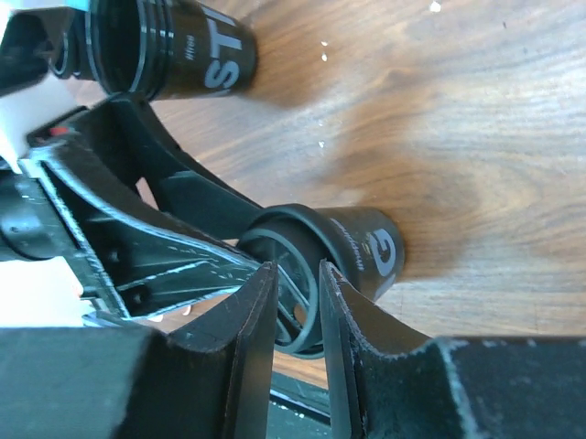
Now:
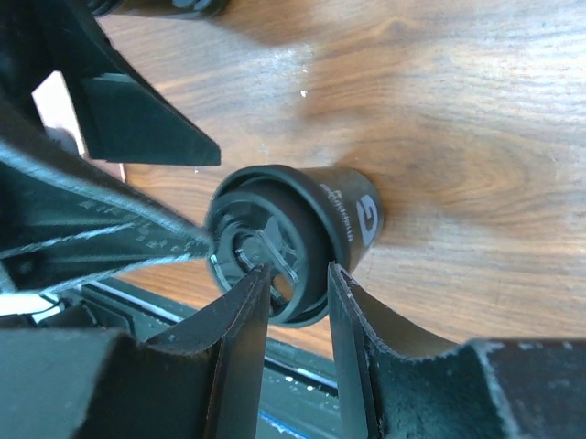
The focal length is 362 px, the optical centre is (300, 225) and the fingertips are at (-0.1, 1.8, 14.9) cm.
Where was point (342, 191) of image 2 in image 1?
[354, 225]
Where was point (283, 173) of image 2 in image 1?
[293, 209]
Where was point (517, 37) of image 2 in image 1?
[504, 66]
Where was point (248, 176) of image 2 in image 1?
[266, 216]
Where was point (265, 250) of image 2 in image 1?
[282, 280]
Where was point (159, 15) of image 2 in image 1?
[195, 95]
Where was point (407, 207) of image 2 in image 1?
[428, 237]
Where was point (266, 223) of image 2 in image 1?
[281, 255]
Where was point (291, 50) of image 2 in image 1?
[307, 109]
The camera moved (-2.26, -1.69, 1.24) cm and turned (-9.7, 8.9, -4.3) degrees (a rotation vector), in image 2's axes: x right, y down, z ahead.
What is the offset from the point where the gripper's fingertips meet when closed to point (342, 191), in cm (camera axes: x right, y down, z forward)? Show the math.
In image 1: (354, 225)
Lens distortion: small
Without the rotation = (354, 225) rotated by (9.7, -8.9, 4.3) degrees = (300, 165)
Disparity in x = 300 - 342 = -42 px
Pixels from centre = 300 - 300 = 0 px
Depth = (focal length · move right - pixels from centre · move ahead) / disparity = (362 · (-2.26) - 0 · 1.24) / (-42) = (-818.12 - 0) / (-42) = -818.12 / (-42) = 19.5 cm
Right of the camera = (x - centre x) · depth / focal length = (342 - 300) · 19.5 / 362 = 2.3 cm
Down from the camera = (y - centre y) · depth / focal length = (191 - 225) · 19.5 / 362 = -1.8 cm
Offset = (right, down, depth) - fingertips = (2.3, -1.8, 19.5) - (-0.1, 1.8, 14.9) = (2.4, -3.6, 4.6) cm
Is that point where the fingertips would close? no
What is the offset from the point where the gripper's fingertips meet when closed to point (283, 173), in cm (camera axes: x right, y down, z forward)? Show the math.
In image 1: (293, 209)
Lens distortion: small
Without the rotation = (293, 209) rotated by (9.7, -8.9, 4.3) degrees = (239, 143)
Disparity in x = 239 - 283 = -44 px
Pixels from centre = 239 - 300 = -61 px
Depth = (focal length · move right - pixels from centre · move ahead) / disparity = (362 · (-2.26) - (-61) · 1.24) / (-44) = (-818.12 - (-75.64)) / (-44) = -742.48 / (-44) = 16.9 cm
Right of the camera = (x - centre x) · depth / focal length = (283 - 300) · 16.9 / 362 = -0.8 cm
Down from the camera = (y - centre y) · depth / focal length = (173 - 225) · 16.9 / 362 = -2.4 cm
Offset = (right, down, depth) - fingertips = (-0.8, -2.4, 16.9) - (-0.1, 1.8, 14.9) = (-0.7, -4.2, 2.0) cm
Is that point where the fingertips would close? no
